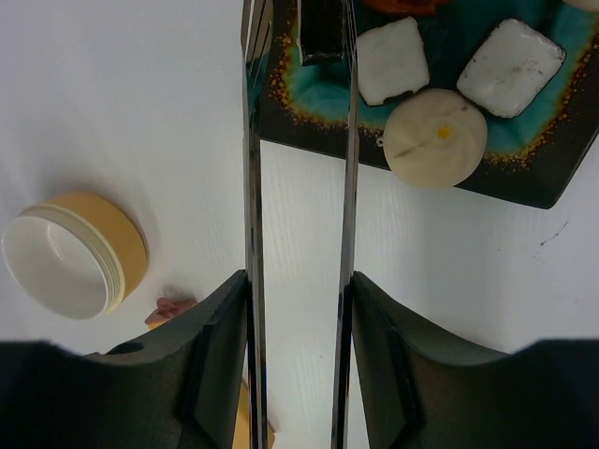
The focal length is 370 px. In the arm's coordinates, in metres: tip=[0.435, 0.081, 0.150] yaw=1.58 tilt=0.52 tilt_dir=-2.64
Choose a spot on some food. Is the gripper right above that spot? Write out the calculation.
Food: at (435, 131)
Spot straight below the gripper: (350, 179)
Offset right in the picture ≈ 0.052 m
Offset up in the picture ≈ 0.045 m
Picture right, in the arm's axes = (cos(yaw), sin(yaw)) = (cos(1.58), sin(1.58)) = (-0.009, 1.000)
Picture up, in the arm's axes = (-sin(yaw), cos(yaw)) = (-1.000, -0.009)
Move = offset right * picture right + offset up * picture up = 0.052 * (-0.009, 1.000) + 0.045 * (-1.000, -0.009) = (-0.045, 0.052) m
Target = tip + move = (0.435, 0.081) + (-0.045, 0.052) = (0.390, 0.133) m
Length of the move = sqrt((-0.045)^2 + 0.052^2) = 0.069 m
Lined up (within 0.02 m)? 0.069 >= 0.02, so no
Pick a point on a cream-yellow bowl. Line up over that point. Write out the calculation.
Cream-yellow bowl: at (76, 253)
Spot straight below the gripper: (350, 179)
Offset right in the picture ≈ -0.281 m
Offset up in the picture ≈ -0.096 m
Picture right, in the arm's axes = (cos(yaw), sin(yaw)) = (cos(1.58), sin(1.58)) = (-0.009, 1.000)
Picture up, in the arm's axes = (-sin(yaw), cos(yaw)) = (-1.000, -0.009)
Move = offset right * picture right + offset up * picture up = -0.281 * (-0.009, 1.000) + (-0.096) * (-1.000, -0.009) = (0.099, -0.280) m
Target = tip + move = (0.435, 0.081) + (0.099, -0.280) = (0.534, -0.199) m
Length of the move = sqrt(0.099^2 + (-0.280)^2) = 0.297 m
Lined up to begin with (within 0.02 m)? 0.297 >= 0.02, so no
